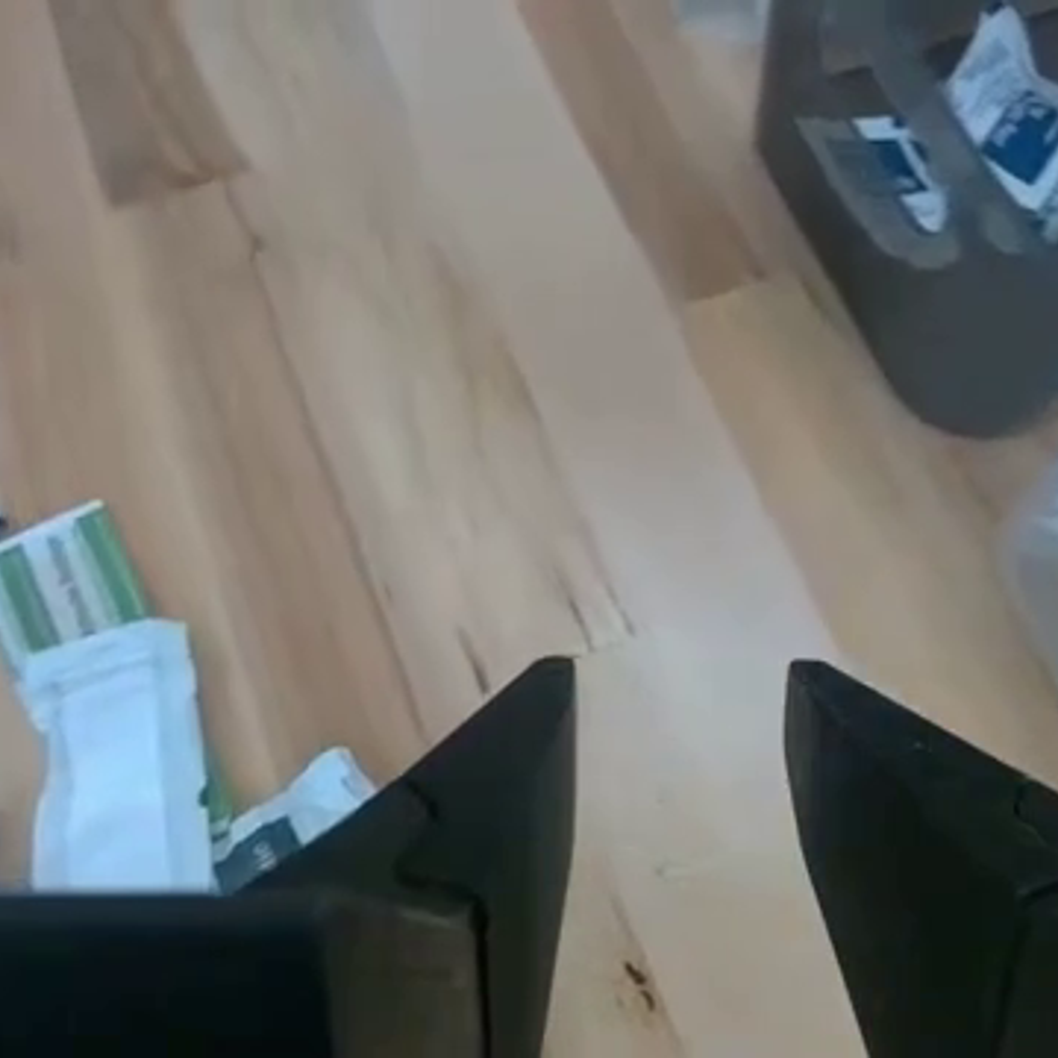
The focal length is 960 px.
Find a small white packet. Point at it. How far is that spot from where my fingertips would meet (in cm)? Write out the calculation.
Where the fingertips would meet: at (683, 694), depth: about 10.9 cm
Small white packet: at (110, 689), depth: about 21.3 cm
Forward = object depth - fingertip depth = 21.3 - 10.9 = 10.4 cm
Right of the fingertips: about -11.8 cm
Down from the fingertips: about 1.7 cm
Total distance = sqrt(forward^2 + right^2 + down^2) = sqrt(10.4^2 + (-11.8)^2 + 1.7^2) = 15.8 cm
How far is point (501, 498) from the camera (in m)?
0.24
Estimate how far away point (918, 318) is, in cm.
22.5
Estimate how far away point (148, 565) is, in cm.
22.7
